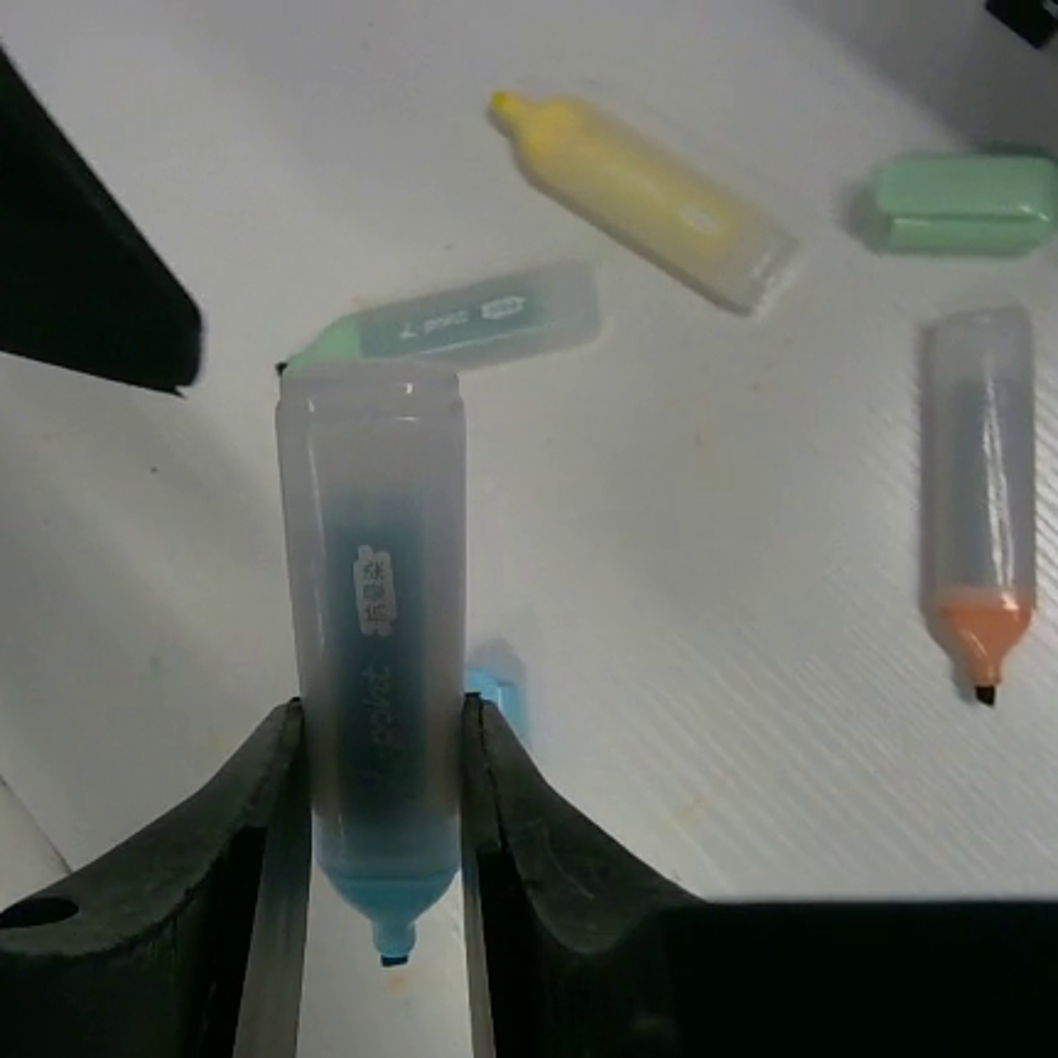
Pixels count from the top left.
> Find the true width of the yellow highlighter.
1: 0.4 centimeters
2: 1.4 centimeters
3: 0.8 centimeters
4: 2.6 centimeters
4: 2.6 centimeters
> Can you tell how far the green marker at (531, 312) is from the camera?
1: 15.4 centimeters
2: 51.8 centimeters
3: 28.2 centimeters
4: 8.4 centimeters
3: 28.2 centimeters
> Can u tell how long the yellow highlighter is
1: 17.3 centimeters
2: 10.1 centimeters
2: 10.1 centimeters
